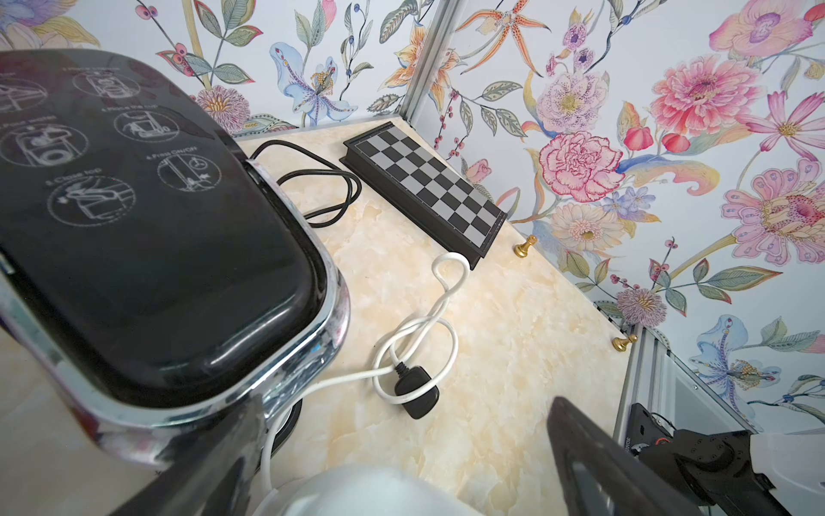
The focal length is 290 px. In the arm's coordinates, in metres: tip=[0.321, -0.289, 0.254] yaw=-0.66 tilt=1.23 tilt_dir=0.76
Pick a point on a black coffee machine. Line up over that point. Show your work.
Black coffee machine: at (176, 298)
Spot straight below the gripper: (306, 486)
Error right in the image ≈ -0.081 m
Error up in the image ≈ 0.028 m
Image right, in the arm's axes = (cos(yaw), sin(yaw)) = (cos(-0.66), sin(-0.66)) = (0.790, -0.613)
Image up, in the arm's axes = (-sin(yaw), cos(yaw)) = (0.613, 0.790)
Move = error right × image right + error up × image up = -0.081 × (0.790, -0.613) + 0.028 × (0.613, 0.790) = (-0.047, 0.072) m
New position = tip + move = (0.321, -0.289) + (-0.047, 0.072) = (0.274, -0.217) m
Length of the move = √((-0.047)² + 0.072²) = 0.086 m
Lined up to begin with (within 0.02 m)? 0.086 ≥ 0.02, so no
